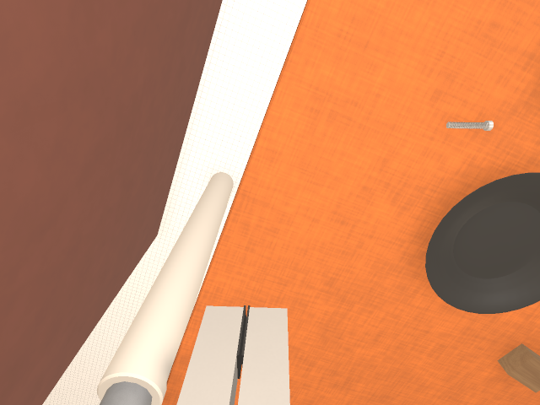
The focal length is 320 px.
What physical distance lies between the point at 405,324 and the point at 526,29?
0.334 m

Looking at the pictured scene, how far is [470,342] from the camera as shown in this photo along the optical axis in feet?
1.356

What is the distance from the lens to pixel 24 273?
1.356ft

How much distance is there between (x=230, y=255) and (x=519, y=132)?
31.8 cm

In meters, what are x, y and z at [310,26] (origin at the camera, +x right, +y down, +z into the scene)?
(0.034, -0.150, 0.270)

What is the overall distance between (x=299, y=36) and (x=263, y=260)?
0.232 m

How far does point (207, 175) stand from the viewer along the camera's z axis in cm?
120.2

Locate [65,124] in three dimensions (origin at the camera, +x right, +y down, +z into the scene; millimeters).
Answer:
(-250, -95, 385)

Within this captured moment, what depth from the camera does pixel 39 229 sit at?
41.0cm

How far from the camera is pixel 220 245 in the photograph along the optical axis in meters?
0.358

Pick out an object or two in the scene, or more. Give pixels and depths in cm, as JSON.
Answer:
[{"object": "bolt", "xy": [472, 125], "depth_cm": 29.5}, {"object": "block", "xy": [523, 366], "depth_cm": 40.1}, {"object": "plate", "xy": [489, 248], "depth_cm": 35.1}]

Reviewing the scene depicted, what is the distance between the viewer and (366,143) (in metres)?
0.309

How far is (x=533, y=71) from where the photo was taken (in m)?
0.282

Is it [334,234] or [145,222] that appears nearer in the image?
[334,234]

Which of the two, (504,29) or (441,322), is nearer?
(504,29)

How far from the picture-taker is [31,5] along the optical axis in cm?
27.3

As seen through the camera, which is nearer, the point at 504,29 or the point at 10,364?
the point at 504,29

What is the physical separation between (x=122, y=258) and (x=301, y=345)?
0.652m
